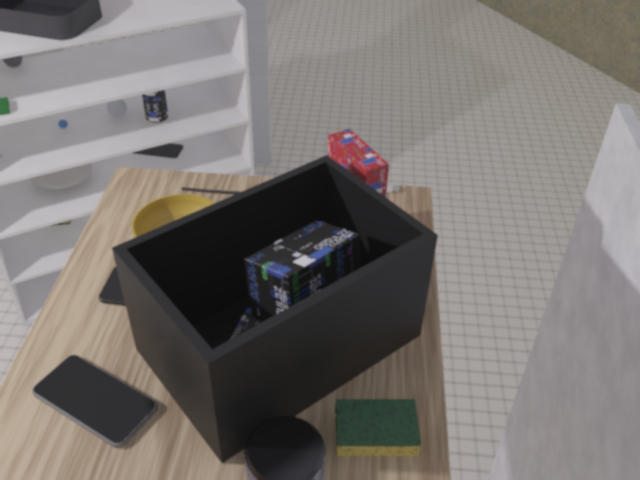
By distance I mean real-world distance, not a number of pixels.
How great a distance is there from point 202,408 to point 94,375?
18.0 cm

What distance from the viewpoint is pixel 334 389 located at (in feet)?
2.659

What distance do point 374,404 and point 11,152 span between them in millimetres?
1464

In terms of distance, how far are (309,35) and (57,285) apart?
2.924 m

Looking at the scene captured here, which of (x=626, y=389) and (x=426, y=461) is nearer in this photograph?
(x=426, y=461)

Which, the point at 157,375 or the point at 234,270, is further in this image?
the point at 234,270

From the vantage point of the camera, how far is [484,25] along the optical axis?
3.750 meters

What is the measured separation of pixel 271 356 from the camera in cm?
68.6

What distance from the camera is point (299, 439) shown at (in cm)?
72.2

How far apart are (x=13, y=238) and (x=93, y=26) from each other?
0.753 meters

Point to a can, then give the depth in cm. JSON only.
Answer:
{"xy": [285, 450], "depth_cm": 71.2}

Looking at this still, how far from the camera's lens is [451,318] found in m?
2.104

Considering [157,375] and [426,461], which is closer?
[426,461]

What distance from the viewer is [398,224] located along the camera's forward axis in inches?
31.58

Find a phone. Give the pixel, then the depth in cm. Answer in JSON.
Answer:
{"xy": [95, 400], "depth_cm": 78.6}

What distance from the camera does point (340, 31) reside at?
11.993 ft

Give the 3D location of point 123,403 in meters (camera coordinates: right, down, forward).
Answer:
(-0.225, 0.187, 0.783)

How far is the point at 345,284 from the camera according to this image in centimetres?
70.7

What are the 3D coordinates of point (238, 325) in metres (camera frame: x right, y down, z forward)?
(-0.101, 0.106, 0.850)
